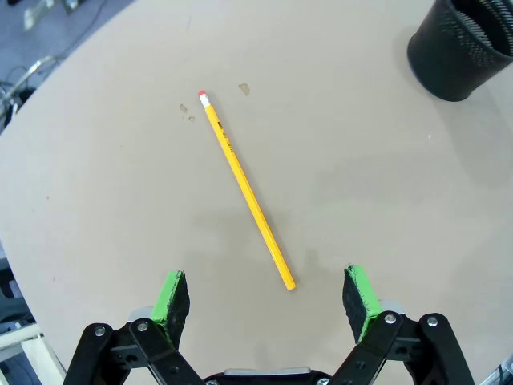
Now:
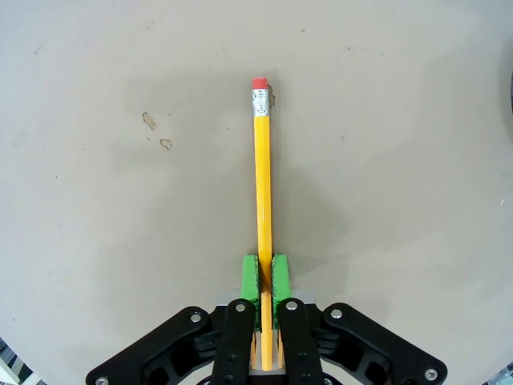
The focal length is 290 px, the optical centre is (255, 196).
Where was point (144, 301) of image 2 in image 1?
[167, 233]
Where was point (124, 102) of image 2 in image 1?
[170, 100]
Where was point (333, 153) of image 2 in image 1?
[285, 114]
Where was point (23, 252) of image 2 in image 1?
[82, 207]
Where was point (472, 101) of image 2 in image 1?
[375, 73]
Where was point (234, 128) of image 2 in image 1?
[229, 107]
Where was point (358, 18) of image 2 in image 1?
[291, 45]
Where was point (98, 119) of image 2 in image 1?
[154, 110]
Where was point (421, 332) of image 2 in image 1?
[397, 261]
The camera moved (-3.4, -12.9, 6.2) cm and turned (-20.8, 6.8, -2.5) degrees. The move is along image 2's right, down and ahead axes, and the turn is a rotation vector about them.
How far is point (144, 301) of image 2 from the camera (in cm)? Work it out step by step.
Match in image 1: (167, 233)
Lens distortion: too large to triangulate
Estimated depth ≈ 17.2 cm
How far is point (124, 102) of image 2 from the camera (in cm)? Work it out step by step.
Match in image 1: (170, 100)
Lens distortion: too large to triangulate
Estimated depth ≈ 13.2 cm
